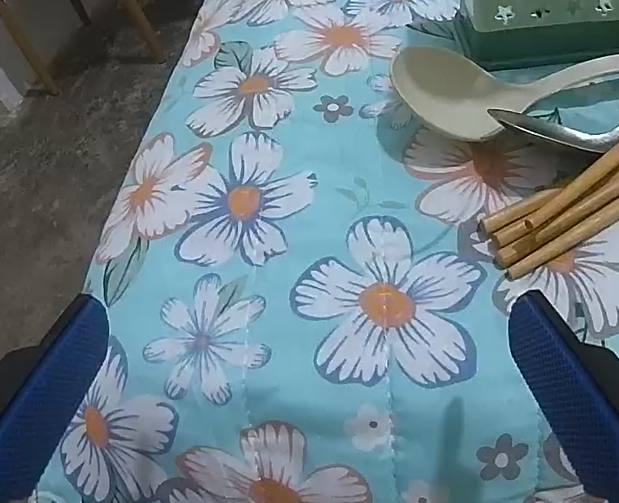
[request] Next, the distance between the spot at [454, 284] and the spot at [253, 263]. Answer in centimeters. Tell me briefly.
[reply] ~7.9 centimetres
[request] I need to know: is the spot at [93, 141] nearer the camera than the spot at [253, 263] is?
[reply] Nope.
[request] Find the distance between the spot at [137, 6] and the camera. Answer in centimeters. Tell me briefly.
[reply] 101.0 centimetres or so.
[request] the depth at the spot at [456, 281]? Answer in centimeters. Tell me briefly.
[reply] Depth: 18.0 centimetres.
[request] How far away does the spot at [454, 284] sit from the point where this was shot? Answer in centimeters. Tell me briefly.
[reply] About 17.9 centimetres from the camera.
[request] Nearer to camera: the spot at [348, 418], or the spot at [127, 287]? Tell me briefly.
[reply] The spot at [348, 418] is the nearer one.
